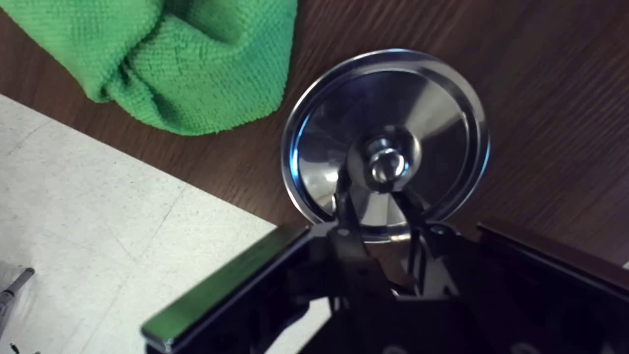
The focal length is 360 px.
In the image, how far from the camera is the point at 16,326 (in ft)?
3.87

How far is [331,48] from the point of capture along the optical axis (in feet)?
0.50

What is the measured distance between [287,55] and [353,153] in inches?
2.09

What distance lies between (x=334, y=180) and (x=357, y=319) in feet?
0.32

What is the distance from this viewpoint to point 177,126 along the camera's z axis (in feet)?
0.51

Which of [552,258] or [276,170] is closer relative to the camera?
[552,258]

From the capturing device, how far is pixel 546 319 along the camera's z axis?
106 millimetres

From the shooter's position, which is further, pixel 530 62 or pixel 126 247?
pixel 126 247

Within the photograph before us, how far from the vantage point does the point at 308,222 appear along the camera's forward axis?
193 millimetres

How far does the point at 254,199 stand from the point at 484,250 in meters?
0.11

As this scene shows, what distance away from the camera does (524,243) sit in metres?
0.12

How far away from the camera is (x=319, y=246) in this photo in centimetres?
11.9

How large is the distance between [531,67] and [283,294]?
0.465ft

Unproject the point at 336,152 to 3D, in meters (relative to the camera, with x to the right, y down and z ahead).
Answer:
(0.010, -0.012, 0.169)

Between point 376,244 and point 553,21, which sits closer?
point 376,244

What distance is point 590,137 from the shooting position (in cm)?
17.2

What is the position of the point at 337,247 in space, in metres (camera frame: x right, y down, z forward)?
(0.007, 0.023, 0.118)

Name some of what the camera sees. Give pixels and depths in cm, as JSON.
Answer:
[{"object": "whole lid", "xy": [444, 106], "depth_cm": 16.0}]
